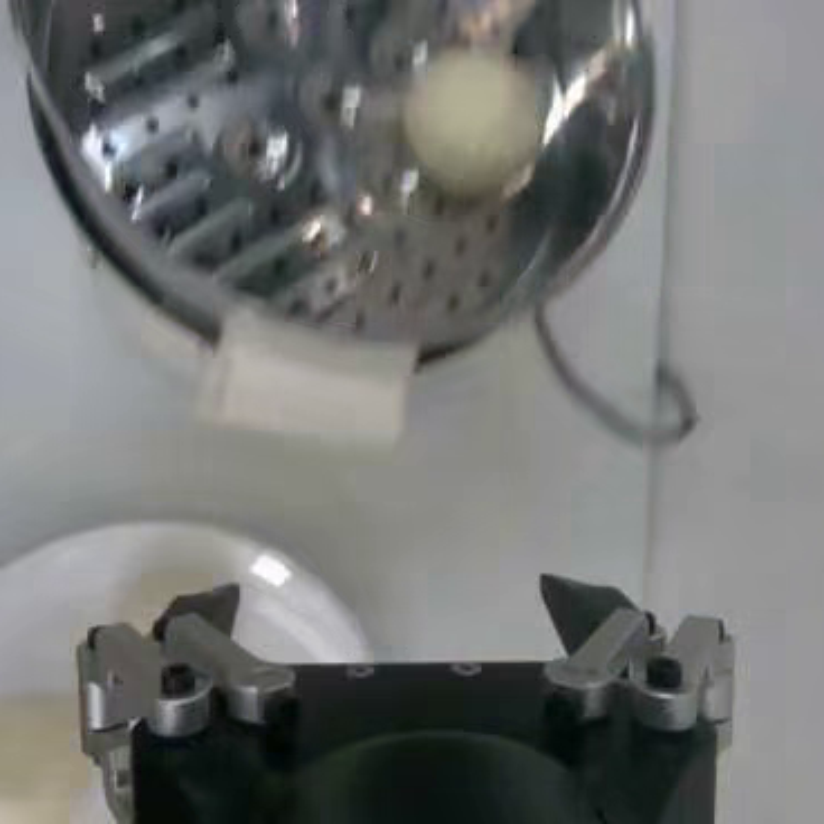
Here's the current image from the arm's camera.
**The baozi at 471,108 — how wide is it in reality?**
Maybe 6.9 centimetres.

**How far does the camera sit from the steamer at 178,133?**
The camera is 36.1 centimetres from the steamer at 178,133.

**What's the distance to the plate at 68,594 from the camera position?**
Maybe 44.4 centimetres.

